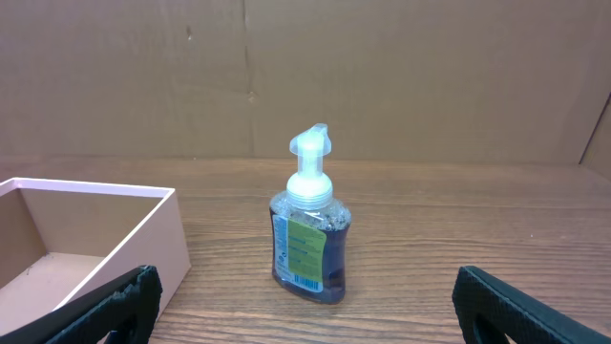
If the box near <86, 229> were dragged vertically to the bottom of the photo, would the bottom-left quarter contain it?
yes

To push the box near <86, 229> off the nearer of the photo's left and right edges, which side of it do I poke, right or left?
right

